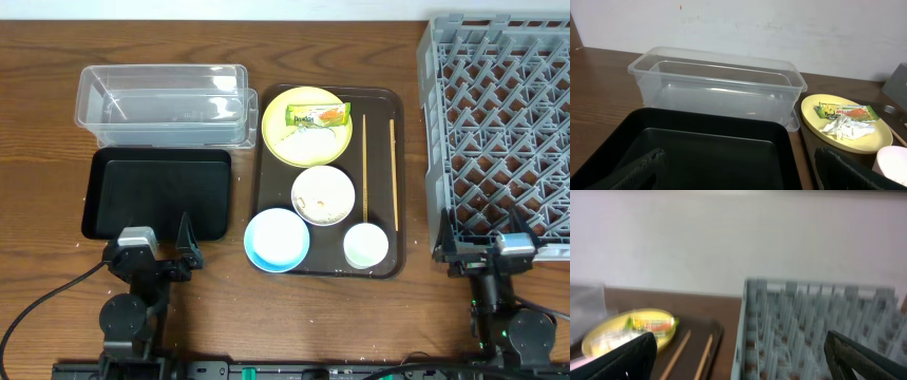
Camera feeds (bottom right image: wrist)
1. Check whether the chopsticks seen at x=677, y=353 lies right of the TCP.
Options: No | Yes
No
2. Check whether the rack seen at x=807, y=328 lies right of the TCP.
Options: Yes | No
Yes
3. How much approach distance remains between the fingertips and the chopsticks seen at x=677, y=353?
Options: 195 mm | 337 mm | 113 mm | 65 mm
195 mm
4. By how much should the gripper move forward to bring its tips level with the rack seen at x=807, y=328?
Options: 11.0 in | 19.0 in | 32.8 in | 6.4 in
11.0 in
